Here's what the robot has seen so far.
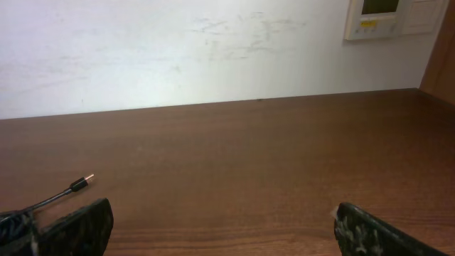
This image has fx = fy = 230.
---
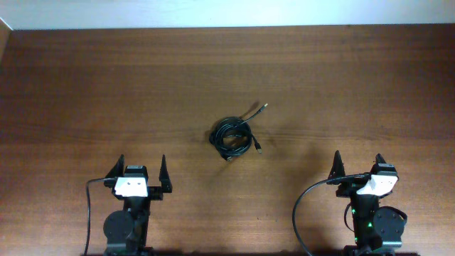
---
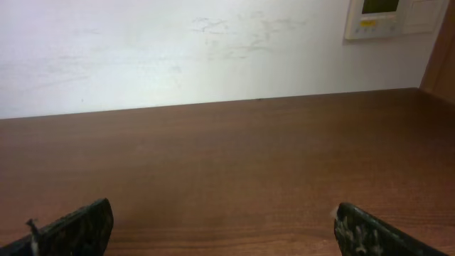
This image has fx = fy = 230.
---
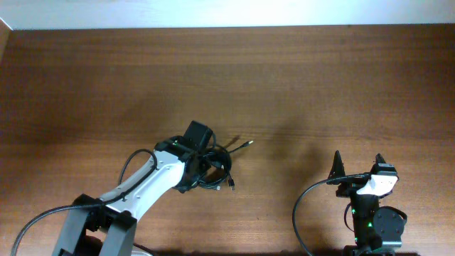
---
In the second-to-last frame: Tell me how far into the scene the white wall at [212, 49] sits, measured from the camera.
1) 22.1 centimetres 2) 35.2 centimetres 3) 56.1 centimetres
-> 3) 56.1 centimetres
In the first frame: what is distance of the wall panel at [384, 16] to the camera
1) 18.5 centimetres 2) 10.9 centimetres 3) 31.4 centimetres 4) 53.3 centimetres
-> 4) 53.3 centimetres
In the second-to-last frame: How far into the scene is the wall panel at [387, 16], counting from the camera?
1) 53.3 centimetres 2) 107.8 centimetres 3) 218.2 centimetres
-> 1) 53.3 centimetres
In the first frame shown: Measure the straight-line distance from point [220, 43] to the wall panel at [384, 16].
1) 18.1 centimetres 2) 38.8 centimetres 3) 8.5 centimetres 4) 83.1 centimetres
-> 2) 38.8 centimetres
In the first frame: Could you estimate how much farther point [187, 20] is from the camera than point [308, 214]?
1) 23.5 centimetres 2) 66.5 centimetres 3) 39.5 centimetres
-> 1) 23.5 centimetres
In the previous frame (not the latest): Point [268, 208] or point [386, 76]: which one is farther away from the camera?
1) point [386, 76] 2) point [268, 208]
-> 1) point [386, 76]
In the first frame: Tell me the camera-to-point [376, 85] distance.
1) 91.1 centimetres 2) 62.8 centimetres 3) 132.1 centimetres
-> 2) 62.8 centimetres
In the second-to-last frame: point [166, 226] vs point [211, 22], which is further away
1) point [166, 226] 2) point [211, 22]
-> 2) point [211, 22]
